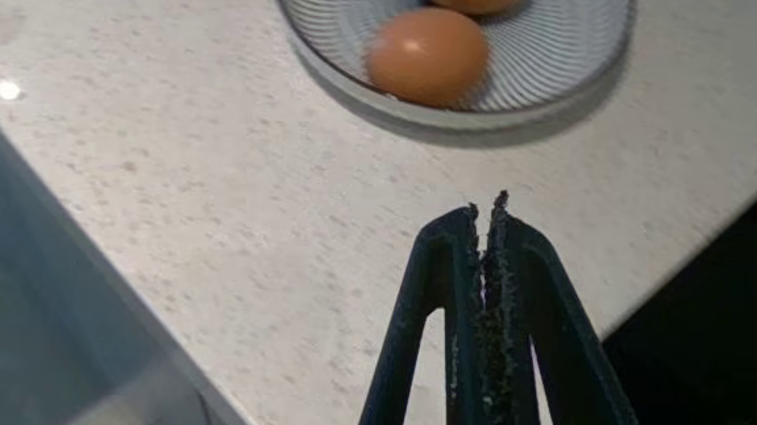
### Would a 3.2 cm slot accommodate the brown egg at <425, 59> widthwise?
No

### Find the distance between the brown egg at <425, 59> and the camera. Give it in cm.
Close to 37.4 cm.

